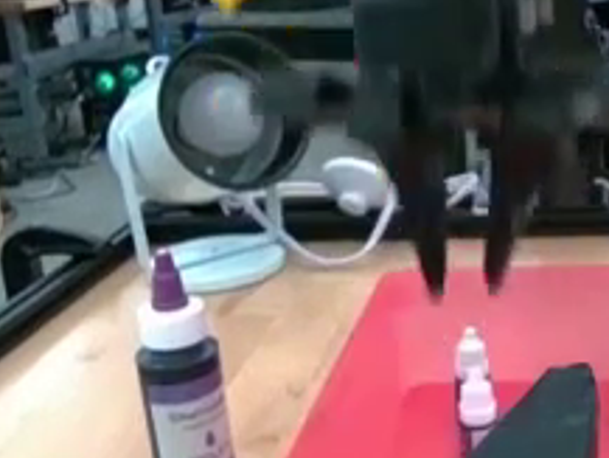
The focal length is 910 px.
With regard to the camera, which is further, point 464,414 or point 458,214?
point 458,214

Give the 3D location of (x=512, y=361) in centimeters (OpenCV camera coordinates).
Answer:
(11.8, 7.6, 50.9)

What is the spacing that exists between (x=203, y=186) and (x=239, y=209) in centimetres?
15.8

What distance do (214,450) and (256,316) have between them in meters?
0.246

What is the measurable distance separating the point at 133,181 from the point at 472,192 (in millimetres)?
307

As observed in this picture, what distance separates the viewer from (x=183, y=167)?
672mm

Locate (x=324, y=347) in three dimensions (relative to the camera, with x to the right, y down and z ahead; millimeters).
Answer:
(15, 76, 603)

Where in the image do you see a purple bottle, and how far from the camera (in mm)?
[183,394], 417 mm

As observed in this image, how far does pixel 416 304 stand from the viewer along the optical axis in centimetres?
51.5

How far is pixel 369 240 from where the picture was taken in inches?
31.91

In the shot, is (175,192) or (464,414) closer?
(464,414)

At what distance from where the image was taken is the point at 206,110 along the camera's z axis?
2.314ft

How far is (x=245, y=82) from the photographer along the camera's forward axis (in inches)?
27.72

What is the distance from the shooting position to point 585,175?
0.773m

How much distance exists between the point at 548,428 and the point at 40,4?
4.197 metres

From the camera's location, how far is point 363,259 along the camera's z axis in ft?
2.499

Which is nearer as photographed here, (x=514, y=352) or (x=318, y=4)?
(x=514, y=352)

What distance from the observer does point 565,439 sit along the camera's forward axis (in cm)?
7.8
